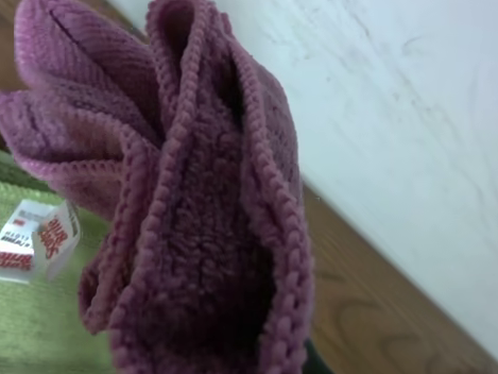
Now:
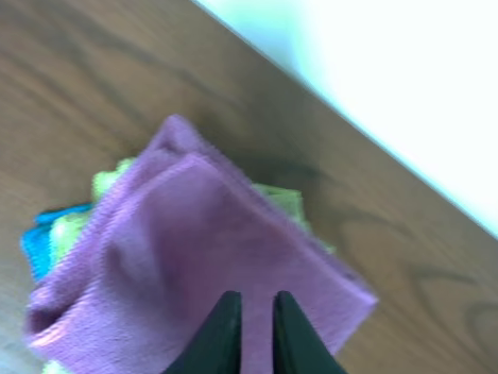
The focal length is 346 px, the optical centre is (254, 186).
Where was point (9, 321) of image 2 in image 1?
out of view
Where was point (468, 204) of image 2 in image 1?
[343, 207]
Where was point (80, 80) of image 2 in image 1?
out of view
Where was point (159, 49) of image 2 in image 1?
[13, 7]
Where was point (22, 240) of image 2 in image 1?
out of view
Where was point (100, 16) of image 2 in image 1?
out of view
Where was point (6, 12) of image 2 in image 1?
out of view
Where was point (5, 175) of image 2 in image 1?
out of view
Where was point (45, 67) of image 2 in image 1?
out of view
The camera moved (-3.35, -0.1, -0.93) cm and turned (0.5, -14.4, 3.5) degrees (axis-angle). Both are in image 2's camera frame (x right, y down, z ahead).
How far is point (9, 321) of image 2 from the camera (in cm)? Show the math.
Same point in image 1: out of view, so can't triangulate
Depth by eye ≈ 21.8 cm
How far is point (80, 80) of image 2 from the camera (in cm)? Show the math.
Same point in image 1: out of view, so can't triangulate
Depth by eye ≈ 25.9 cm
